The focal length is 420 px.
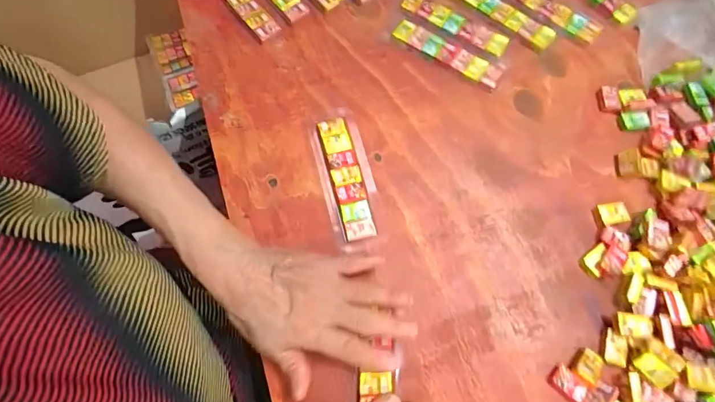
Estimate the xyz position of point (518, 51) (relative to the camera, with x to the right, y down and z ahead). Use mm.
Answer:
(169, -157, 442)

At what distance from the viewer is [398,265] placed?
1.228 ft

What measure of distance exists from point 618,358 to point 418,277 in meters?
0.170

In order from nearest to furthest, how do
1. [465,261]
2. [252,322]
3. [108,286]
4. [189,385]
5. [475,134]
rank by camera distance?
[108,286] < [189,385] < [252,322] < [465,261] < [475,134]

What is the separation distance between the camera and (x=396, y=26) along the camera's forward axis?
442 mm

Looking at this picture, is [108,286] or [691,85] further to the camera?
[691,85]

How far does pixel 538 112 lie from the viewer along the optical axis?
428 mm

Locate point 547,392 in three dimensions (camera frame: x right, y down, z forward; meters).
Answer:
(0.150, 0.152, 0.345)

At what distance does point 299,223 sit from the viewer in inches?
15.10

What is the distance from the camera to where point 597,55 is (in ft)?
1.459

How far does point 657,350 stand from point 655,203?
13.6cm

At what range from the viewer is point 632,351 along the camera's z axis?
0.349 metres

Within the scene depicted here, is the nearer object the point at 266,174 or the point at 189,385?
the point at 189,385

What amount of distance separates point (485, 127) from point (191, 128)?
13.76 inches

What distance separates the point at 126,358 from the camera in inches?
9.52

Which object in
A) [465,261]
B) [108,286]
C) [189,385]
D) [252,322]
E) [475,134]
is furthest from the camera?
[475,134]

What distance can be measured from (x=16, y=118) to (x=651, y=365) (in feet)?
1.527

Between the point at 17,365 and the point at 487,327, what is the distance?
0.313 metres

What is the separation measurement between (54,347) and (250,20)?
1.157ft

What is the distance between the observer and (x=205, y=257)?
1.043 feet

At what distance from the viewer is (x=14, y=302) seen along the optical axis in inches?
7.66

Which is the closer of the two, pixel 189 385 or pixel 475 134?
pixel 189 385

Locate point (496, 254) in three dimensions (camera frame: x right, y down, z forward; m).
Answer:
(0.122, 0.046, 0.377)
